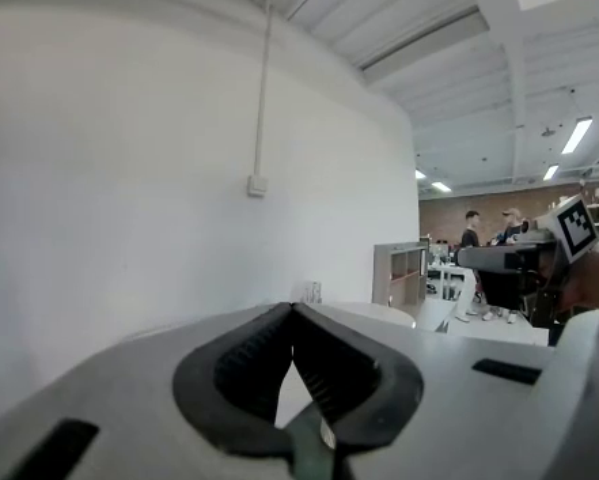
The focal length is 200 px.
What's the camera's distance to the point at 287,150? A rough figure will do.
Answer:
around 105 centimeters
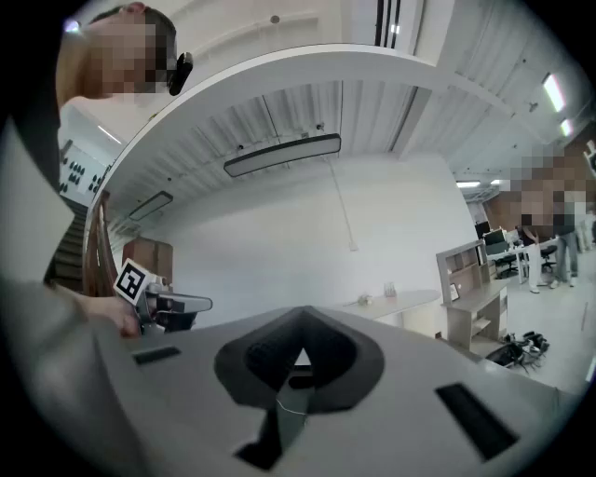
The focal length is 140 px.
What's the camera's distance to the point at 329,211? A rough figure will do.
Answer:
around 170 centimeters
